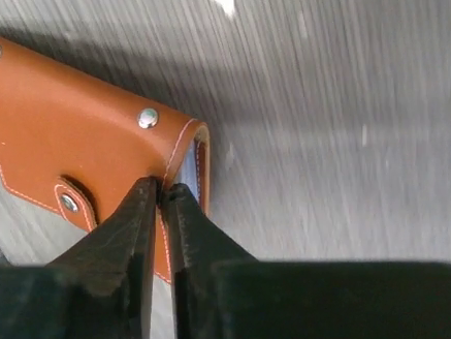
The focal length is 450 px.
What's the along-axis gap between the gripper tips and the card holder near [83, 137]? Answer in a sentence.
Only counting the approach direction, the card holder near [83, 137] is forward of the fingertip plane by 0.8 inches.

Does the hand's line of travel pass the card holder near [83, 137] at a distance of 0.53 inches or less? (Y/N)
N

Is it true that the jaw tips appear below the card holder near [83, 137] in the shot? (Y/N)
Y.

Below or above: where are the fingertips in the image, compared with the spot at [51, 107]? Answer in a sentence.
The fingertips appear below the spot at [51, 107] in the image.

